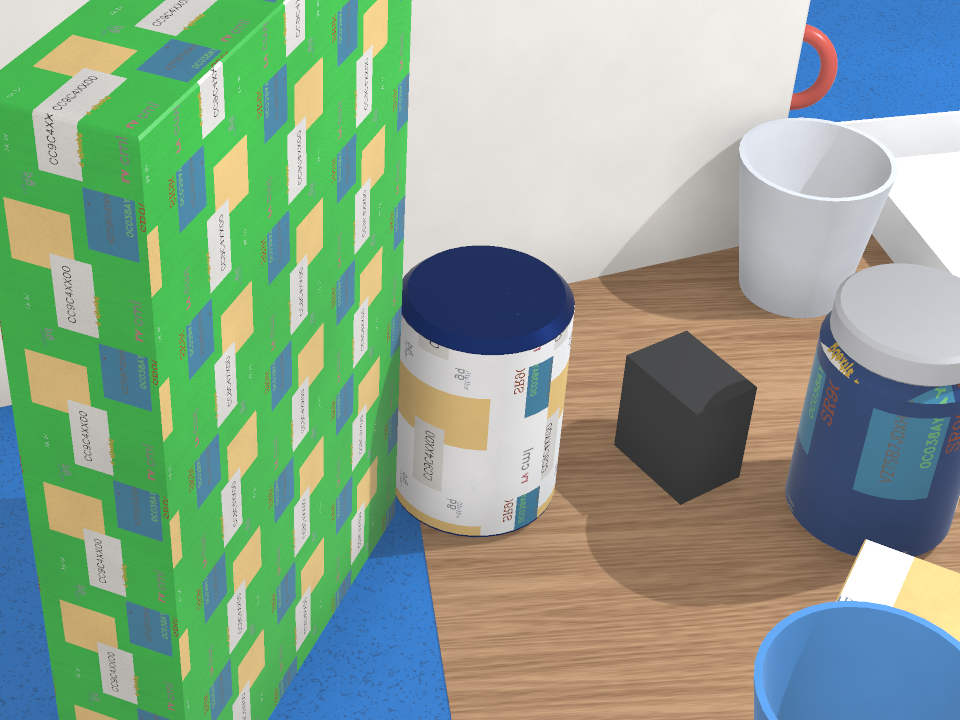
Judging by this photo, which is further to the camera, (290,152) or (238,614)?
(238,614)

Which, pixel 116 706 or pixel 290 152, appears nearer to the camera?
pixel 290 152

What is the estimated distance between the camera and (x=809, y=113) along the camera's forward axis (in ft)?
3.49

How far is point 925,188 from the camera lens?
0.99 metres

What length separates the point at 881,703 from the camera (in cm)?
63.7

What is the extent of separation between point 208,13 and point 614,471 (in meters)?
0.36

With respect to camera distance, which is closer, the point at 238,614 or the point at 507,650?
the point at 238,614

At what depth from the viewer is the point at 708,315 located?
2.919 feet

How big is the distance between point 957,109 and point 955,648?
0.55m

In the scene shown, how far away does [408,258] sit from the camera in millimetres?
850

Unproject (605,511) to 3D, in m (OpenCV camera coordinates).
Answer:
(0.056, 0.068, 0.769)

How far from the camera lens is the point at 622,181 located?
0.88 metres

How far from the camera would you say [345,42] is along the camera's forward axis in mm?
556

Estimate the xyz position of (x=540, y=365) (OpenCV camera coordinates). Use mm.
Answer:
(25, 2, 696)

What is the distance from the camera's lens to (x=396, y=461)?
740 millimetres

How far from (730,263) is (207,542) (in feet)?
1.47

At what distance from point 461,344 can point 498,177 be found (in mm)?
181
